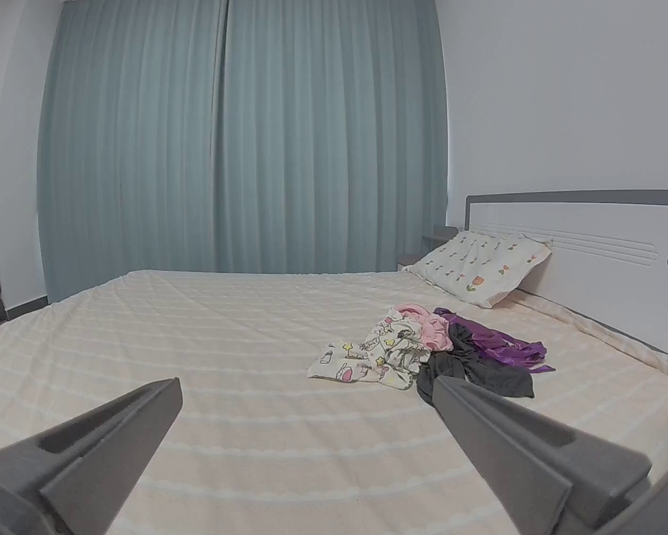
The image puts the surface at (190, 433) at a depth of 39 centimeters.
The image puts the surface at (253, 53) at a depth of 154 centimeters.
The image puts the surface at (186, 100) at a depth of 156 centimeters.
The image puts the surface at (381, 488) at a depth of 32 centimeters.
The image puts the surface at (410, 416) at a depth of 47 centimeters.
